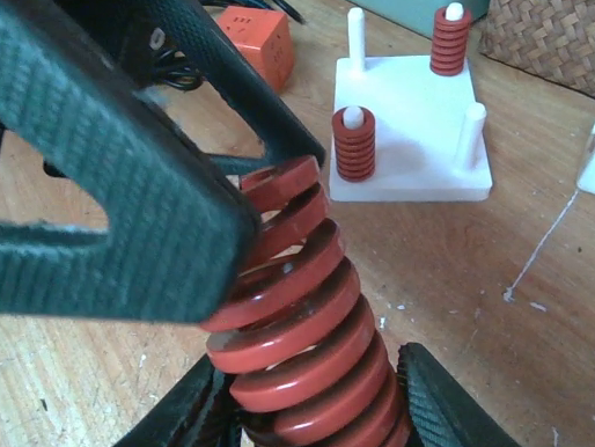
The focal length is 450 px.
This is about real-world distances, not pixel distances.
how far is it the spot at x=140, y=63 to the spot at x=86, y=227
=> approximately 11.0 inches
Which has more distance from the camera: the spot at x=86, y=227 or the spot at x=230, y=300?
=> the spot at x=86, y=227
What's the depth of the spot at x=140, y=63 in this frame?
=> approximately 4.7 inches
Estimate the real-world distance between the spot at x=230, y=300 and the spot at x=533, y=129.
=> approximately 14.5 inches
How far off is the spot at x=533, y=129 from whoever took this picture?
=> approximately 14.3 inches
What distance is the spot at x=234, y=29 from the camera at?
=> approximately 15.5 inches
